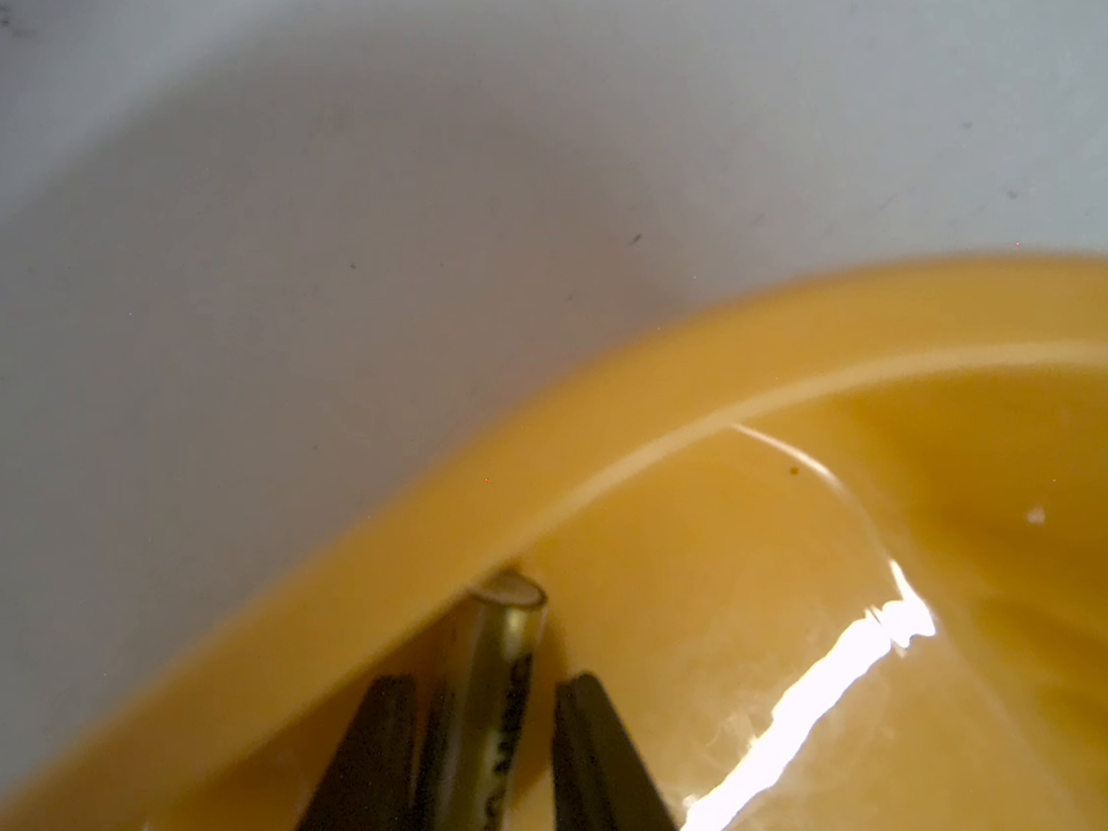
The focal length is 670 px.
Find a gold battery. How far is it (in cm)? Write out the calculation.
Position in the image: (474, 726)
Endpoints: (424, 744), (514, 761)
Size in pixels = √((514 - 424)² + (761 - 744)²) = 92 px
Physical size ≈ 1.2 cm
Depth = focal length · physical size / size in pixels = 670 · 1.2 / 92 = 8.7 cm
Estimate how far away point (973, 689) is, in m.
0.098
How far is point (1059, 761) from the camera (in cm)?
9.7
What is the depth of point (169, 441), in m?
0.101
